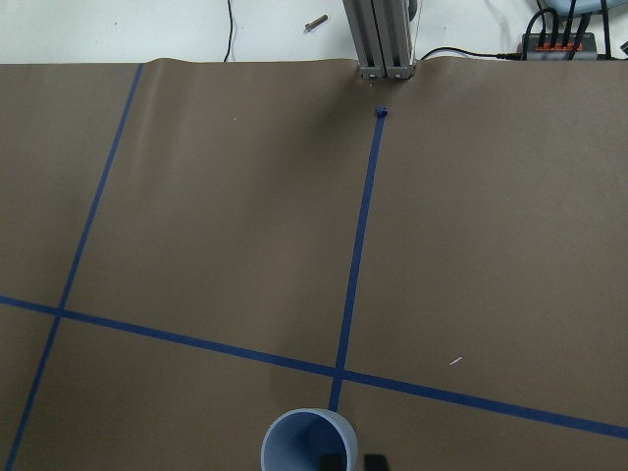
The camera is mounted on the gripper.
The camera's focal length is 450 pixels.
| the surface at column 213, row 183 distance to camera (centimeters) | 62.0 |
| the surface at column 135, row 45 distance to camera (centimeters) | 89.3 |
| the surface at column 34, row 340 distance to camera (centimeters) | 62.7 |
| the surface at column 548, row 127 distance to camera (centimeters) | 51.7 |
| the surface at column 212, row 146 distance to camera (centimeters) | 63.9 |
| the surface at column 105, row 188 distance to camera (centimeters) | 67.0 |
